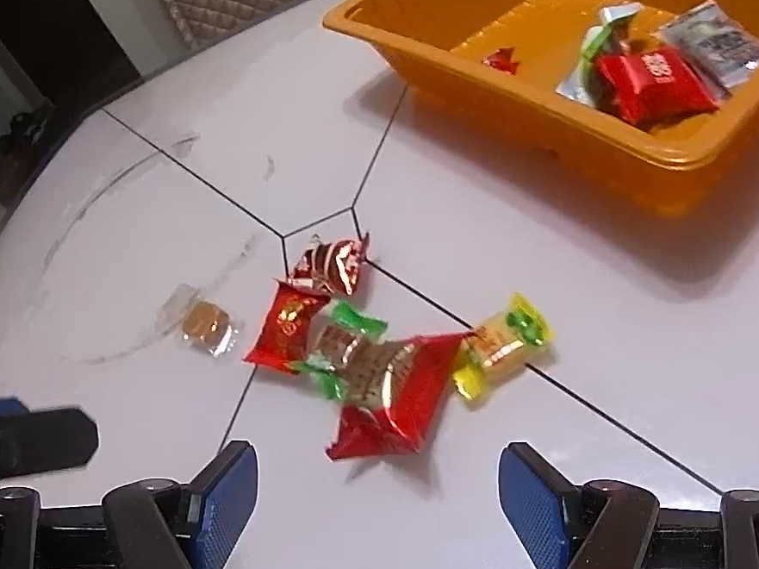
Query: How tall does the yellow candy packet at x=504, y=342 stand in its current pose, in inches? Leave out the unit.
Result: 0.6
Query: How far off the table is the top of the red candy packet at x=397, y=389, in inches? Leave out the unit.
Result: 1.5
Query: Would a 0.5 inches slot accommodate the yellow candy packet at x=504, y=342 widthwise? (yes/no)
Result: No.
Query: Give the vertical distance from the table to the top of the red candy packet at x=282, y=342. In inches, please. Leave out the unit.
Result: 0.8
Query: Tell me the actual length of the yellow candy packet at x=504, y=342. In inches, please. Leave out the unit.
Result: 1.9
